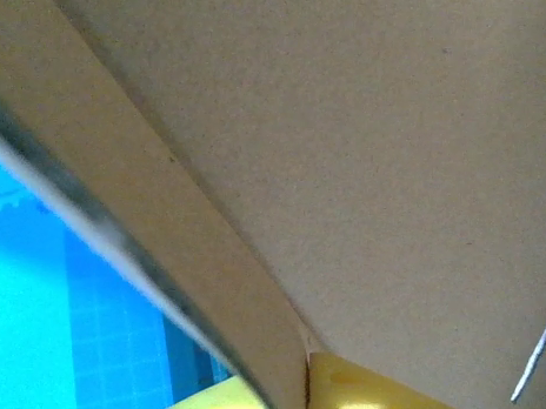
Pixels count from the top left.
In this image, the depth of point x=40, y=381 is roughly 556 millimetres.
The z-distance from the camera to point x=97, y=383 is 563 millimetres.
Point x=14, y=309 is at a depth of 577 millimetres.
